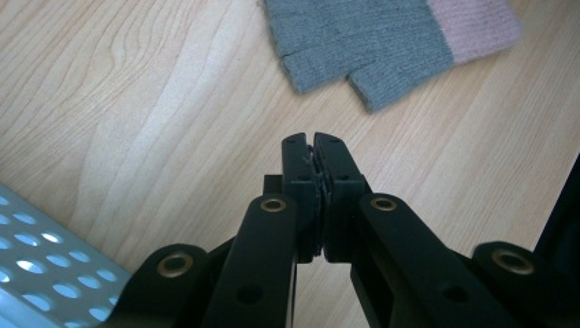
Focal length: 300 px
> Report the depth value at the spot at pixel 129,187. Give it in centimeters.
It's roughly 16.1 cm from the lens.
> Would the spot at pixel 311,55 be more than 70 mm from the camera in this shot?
Yes
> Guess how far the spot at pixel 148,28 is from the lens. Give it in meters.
Looks like 0.180 m.
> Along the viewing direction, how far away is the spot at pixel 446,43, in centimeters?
Approximately 19.6 cm.
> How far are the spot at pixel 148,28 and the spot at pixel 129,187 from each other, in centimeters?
That's roughly 9.8 cm.
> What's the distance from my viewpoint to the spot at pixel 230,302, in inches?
It's 2.0 in away.
